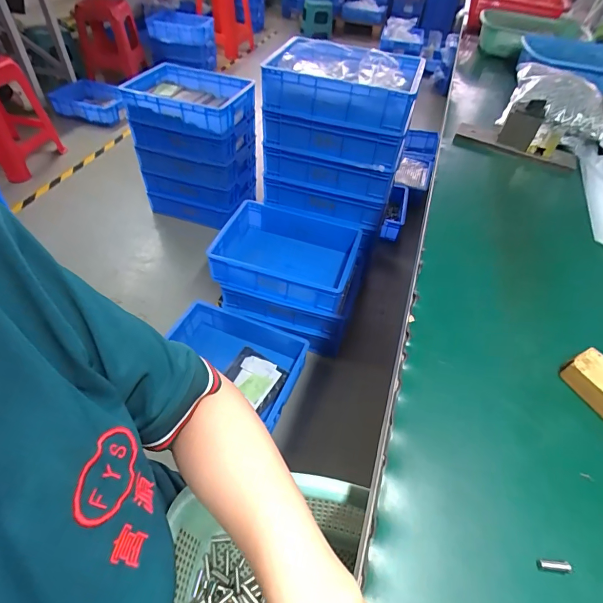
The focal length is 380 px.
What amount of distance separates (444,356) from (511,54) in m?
0.983

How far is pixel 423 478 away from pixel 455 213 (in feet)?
1.270

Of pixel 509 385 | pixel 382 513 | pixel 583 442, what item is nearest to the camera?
pixel 382 513

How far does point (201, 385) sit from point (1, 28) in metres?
2.707

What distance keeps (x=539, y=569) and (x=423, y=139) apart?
220.2cm

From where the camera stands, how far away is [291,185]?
1206 millimetres

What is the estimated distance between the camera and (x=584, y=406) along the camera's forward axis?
0.362m

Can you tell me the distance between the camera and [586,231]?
1.788 ft

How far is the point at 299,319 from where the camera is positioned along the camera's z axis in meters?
1.169

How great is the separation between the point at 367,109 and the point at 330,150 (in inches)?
6.34

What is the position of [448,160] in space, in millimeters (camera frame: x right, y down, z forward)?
(247, -237, 647)

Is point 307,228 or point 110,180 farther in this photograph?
point 110,180

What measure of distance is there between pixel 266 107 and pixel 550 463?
102.9 centimetres

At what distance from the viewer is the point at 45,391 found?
18.3 cm

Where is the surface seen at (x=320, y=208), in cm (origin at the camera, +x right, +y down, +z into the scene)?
(6.2, -29.8, 123.2)

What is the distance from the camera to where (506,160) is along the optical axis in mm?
673

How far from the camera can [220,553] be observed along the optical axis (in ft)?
1.253

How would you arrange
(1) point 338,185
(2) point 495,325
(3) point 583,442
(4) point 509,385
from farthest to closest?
1. (1) point 338,185
2. (2) point 495,325
3. (4) point 509,385
4. (3) point 583,442

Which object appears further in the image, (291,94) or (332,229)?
(332,229)

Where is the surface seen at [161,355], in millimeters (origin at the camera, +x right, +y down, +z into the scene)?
(-100, 38, 275)

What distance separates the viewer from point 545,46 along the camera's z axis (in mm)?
916

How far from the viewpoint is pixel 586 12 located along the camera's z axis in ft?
3.962

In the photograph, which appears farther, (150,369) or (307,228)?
(307,228)
